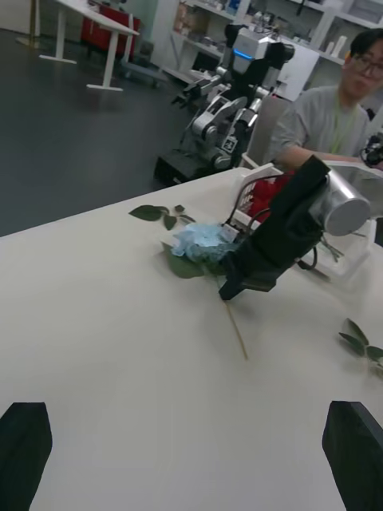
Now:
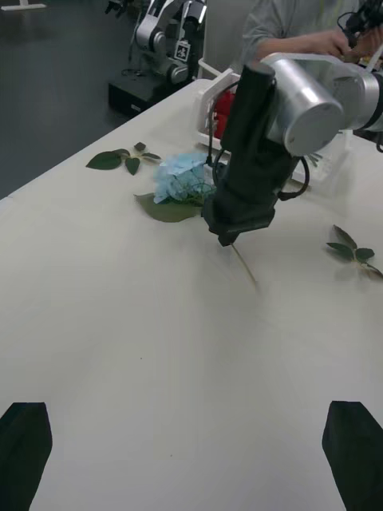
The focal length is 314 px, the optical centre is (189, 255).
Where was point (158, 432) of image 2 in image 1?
[139, 477]
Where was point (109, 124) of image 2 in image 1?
[150, 188]
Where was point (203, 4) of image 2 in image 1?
[255, 113]
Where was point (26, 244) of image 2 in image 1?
[60, 264]
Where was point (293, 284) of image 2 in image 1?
[300, 363]
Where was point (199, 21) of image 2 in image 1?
[249, 125]
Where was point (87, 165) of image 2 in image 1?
[129, 212]
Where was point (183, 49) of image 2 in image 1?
[231, 142]
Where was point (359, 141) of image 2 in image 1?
[379, 249]
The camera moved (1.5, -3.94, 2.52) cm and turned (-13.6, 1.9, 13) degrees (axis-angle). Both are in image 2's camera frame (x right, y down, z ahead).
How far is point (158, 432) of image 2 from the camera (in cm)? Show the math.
Same point in image 1: (139, 477)
Lens distortion: small
Without the rotation = (139, 477) rotated by (13.6, -1.9, -13) degrees = (173, 386)
Disparity in y = 386 − 432 = -46 px
Pixels from centre = 386 − 255 = 131 px
Depth = (focal length × move down − pixels from centre × move ahead) ÷ disparity = (314 × (-3.94) − 131 × 2.52) ÷ (-46) = (-1237.16 − 330.12) ÷ (-46) = -1567.28 ÷ (-46) = 34.1 cm
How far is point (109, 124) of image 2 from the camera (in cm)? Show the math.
Same point in image 1: (150, 188)
Lens distortion: small
Without the rotation = (150, 188) rotated by (13.6, -1.9, -13) degrees = (112, 117)
Disparity in y = 117 − 124 = -7 px, too small to triangulate
Estimated depth ≈ 229.2 cm
